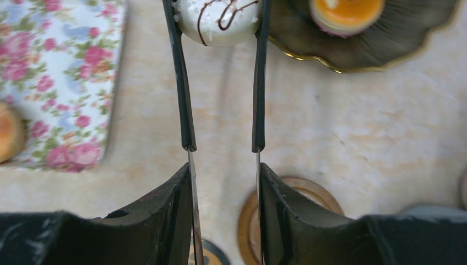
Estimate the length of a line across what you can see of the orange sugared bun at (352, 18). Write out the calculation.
Actual span ≈ 6.5 cm
Opposite edges: (313, 18), (378, 18)
Apparent span = 378 - 313 = 65 px
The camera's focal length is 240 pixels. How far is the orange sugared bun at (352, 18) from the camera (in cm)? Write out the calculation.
Depth = focal length * actual span / apparent span = 240 * 6.5 / 65 = 24.0 cm
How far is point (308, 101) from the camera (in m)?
0.266
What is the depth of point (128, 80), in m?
0.276
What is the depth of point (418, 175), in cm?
24.9
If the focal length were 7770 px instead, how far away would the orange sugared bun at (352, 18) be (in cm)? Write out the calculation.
Depth = focal length * actual span / apparent span = 7770 * 6.5 / 65 = 777.0 cm
